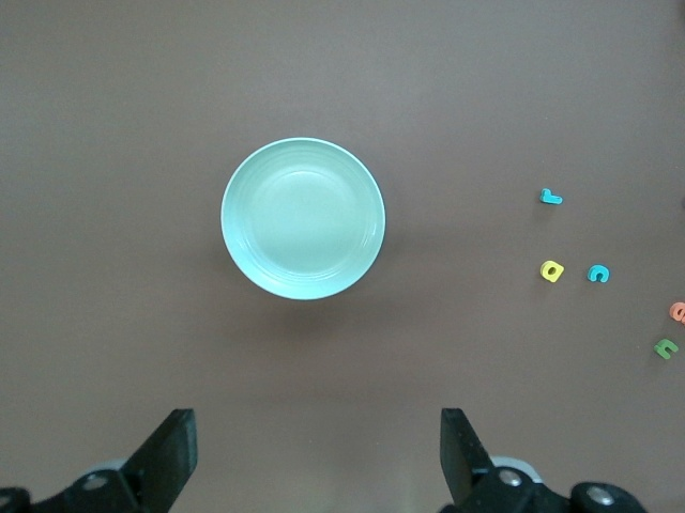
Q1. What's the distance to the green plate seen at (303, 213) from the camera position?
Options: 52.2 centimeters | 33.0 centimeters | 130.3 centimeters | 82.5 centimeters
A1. 52.2 centimeters

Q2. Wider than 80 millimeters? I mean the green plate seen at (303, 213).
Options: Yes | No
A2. Yes

